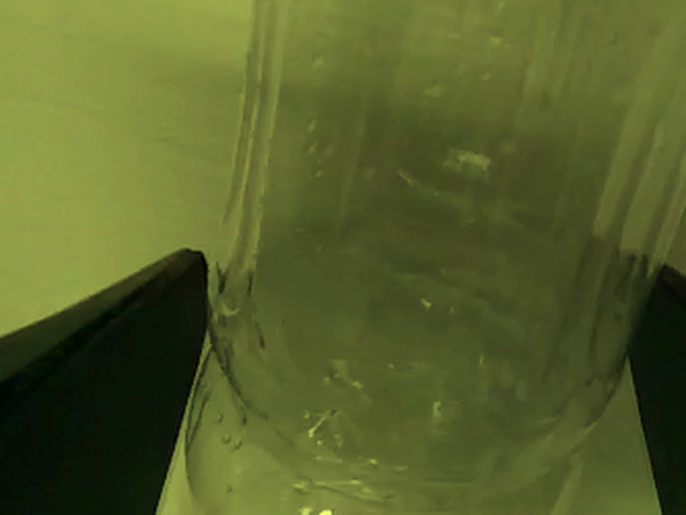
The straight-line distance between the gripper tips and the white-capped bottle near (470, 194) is 2 centimetres.
